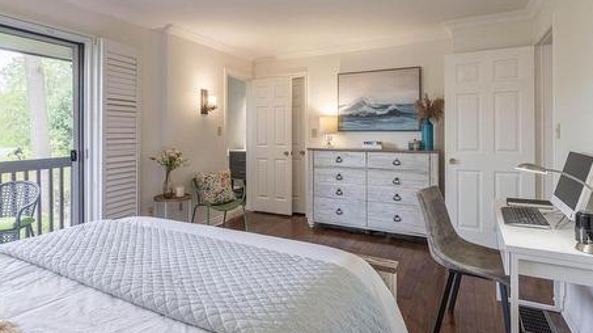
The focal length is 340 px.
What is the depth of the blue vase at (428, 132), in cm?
368.6
